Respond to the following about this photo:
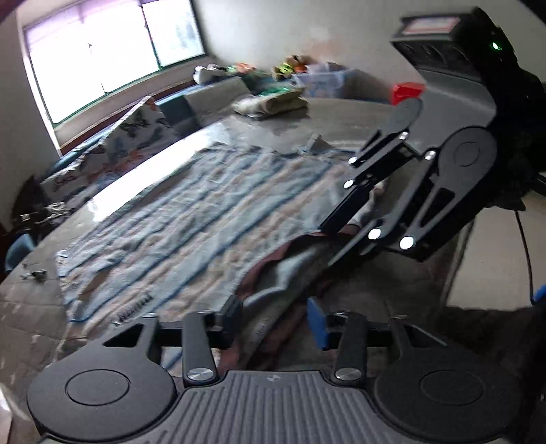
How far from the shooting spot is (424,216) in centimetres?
12.2

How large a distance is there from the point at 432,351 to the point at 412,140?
14.6 cm

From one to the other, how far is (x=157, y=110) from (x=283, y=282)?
205.7 cm

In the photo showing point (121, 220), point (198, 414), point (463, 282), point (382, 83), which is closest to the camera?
point (198, 414)

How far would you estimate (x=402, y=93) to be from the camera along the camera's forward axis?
1217 mm

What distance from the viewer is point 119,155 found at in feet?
5.122

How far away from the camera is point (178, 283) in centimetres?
24.2

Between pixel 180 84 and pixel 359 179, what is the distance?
8.546 feet

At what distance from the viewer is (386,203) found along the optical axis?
27.1 cm

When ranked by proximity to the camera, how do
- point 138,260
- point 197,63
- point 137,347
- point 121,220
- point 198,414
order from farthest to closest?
point 197,63, point 121,220, point 138,260, point 137,347, point 198,414

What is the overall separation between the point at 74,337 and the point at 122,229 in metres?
0.207

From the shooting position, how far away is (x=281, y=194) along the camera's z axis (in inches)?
12.54

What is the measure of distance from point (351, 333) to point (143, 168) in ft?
2.088

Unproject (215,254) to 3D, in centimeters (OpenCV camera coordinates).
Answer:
(-6.3, 1.5, 26.2)

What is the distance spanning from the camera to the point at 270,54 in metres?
2.016

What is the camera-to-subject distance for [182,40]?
2217 millimetres

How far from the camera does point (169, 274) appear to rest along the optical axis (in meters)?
0.257

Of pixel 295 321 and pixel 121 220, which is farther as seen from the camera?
pixel 121 220

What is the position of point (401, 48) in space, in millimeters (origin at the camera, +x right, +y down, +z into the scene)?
(91, -139, 127)

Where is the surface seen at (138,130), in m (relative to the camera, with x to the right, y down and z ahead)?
(-1.059, -0.840, 1.617)

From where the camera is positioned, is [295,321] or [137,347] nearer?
[137,347]

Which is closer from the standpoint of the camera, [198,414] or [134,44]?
[198,414]

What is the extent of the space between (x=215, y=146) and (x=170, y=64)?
279.6 cm
